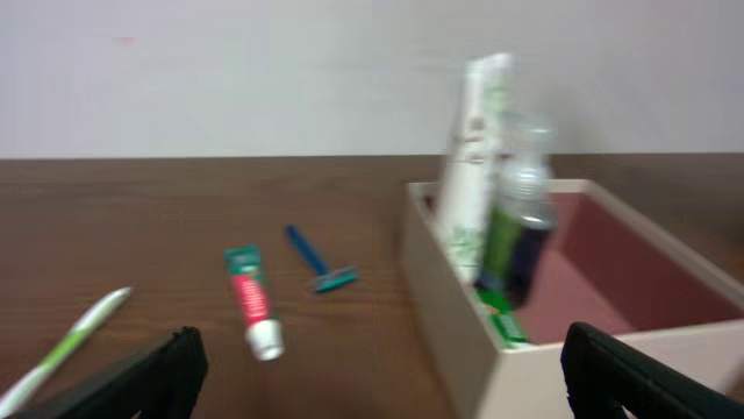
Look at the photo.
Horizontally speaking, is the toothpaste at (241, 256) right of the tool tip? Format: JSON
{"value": false}
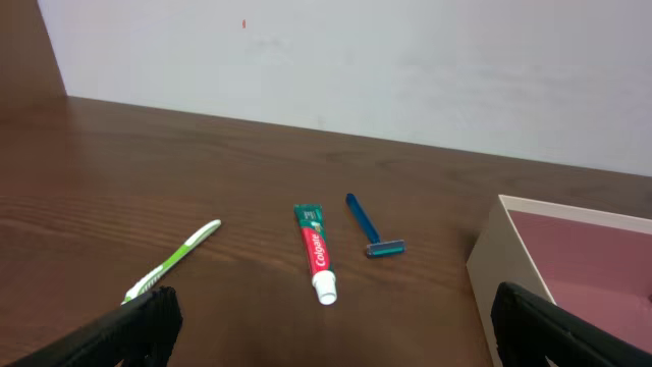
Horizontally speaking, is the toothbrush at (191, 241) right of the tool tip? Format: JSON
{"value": false}
